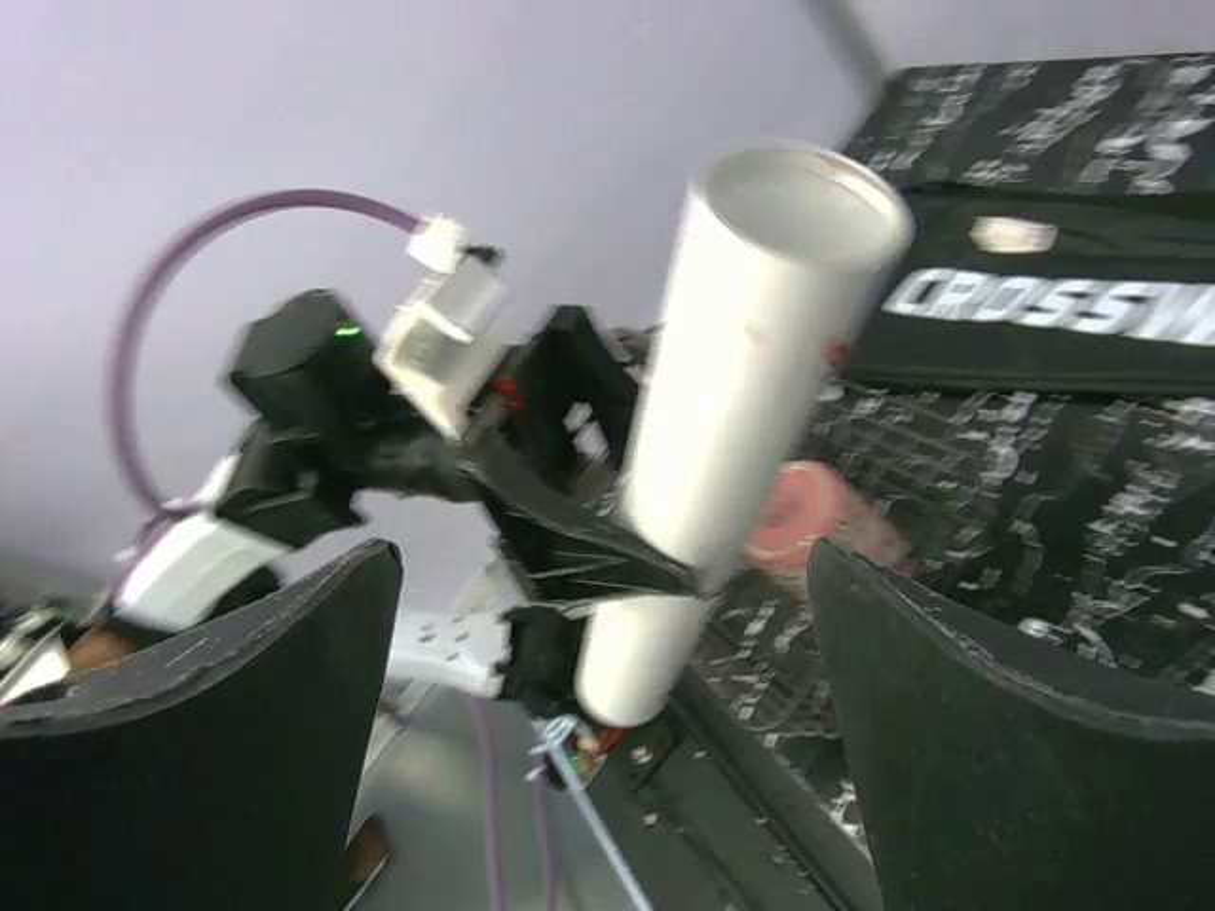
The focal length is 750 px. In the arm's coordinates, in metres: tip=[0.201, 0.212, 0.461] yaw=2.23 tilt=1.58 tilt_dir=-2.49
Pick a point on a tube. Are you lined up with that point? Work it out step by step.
Tube: pixel (794, 236)
Going straight down, the gripper lands at: (1144, 903)
Offset right in the image ≈ 0.044 m (as if seen from straight overhead; perspective puts the point's pixel left of the landing spot)
Offset up in the image ≈ 0.113 m
Image right, in the arm's axes = (cos(yaw), sin(yaw)) = (cos(2.23), sin(2.23)) = (-0.612, 0.790)
Image up, in the arm's axes = (-sin(yaw), cos(yaw)) = (-0.790, -0.612)
Move = offset right × image right + offset up × image up = 0.044 × (-0.612, 0.790) + 0.113 × (-0.790, -0.612) = (-0.116, -0.034) m
Goal = tip + move = (0.201, 0.212) + (-0.116, -0.034) = (0.085, 0.178) m
Distance to move = √((-0.116)² + (-0.034)²) = 0.121 m
Lined up (within 0.02 m)? 0.121 ≥ 0.02, so no
